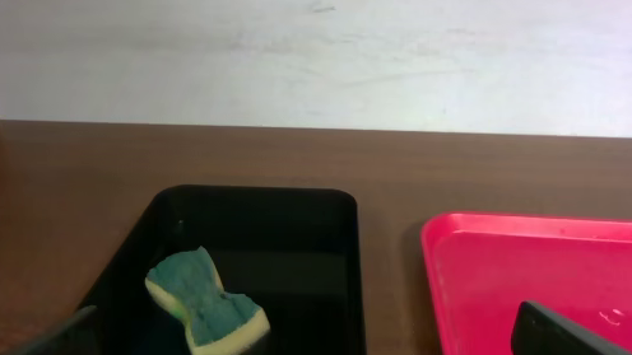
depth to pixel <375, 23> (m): 0.556
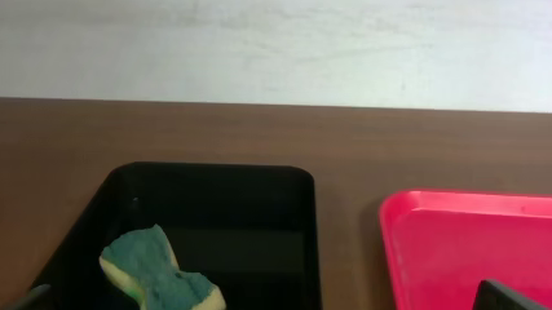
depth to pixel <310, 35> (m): 0.580
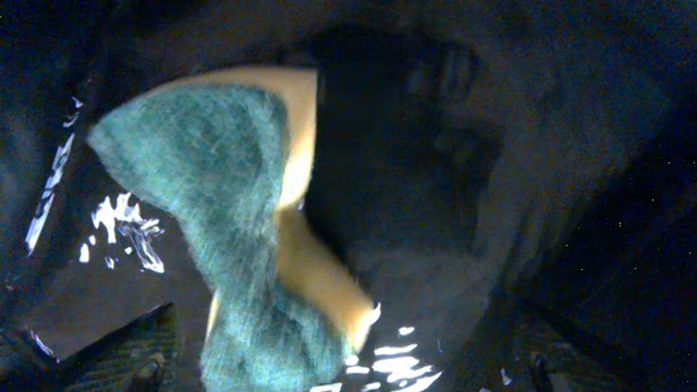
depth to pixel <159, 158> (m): 0.077
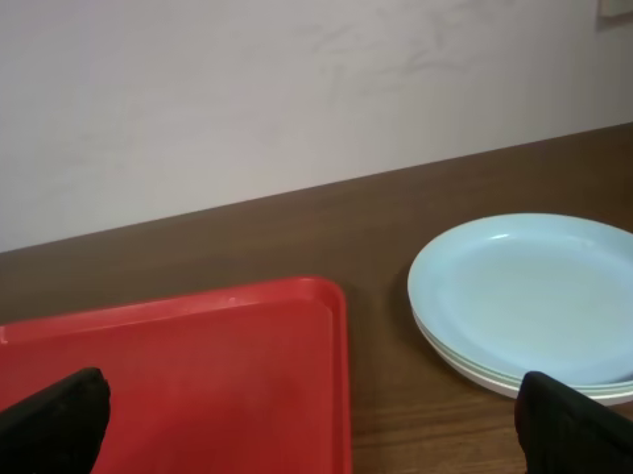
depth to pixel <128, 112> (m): 0.583
